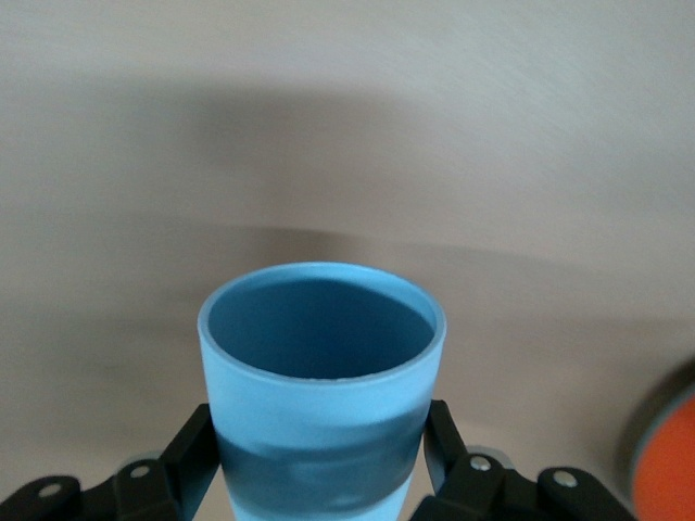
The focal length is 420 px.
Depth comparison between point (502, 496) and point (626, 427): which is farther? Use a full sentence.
Between point (502, 496) and point (626, 427), the one lying at greater depth is point (626, 427).
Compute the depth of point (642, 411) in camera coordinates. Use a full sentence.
The distance between the camera and point (642, 411) comes out to 24.7 centimeters.
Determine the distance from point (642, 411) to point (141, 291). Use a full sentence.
Point (642, 411) and point (141, 291) sit about 30.0 centimeters from each other.
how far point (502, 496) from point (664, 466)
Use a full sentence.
The real-world distance between point (502, 496) and point (664, 466) is approximately 19.1 centimeters.
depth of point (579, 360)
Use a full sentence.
Point (579, 360) appears at a camera distance of 23.7 centimeters.
